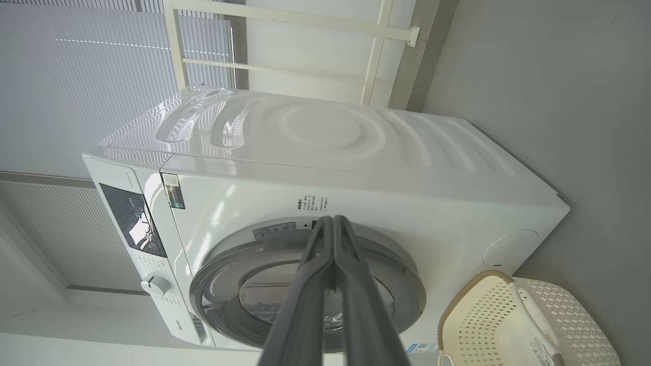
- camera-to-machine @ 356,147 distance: 49.8 centimeters
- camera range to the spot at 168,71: 120.1 centimeters
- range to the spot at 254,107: 60.3 centimeters
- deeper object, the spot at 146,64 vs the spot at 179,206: The spot at 146,64
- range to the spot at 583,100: 43.5 centimeters
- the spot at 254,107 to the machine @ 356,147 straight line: 28.7 centimeters
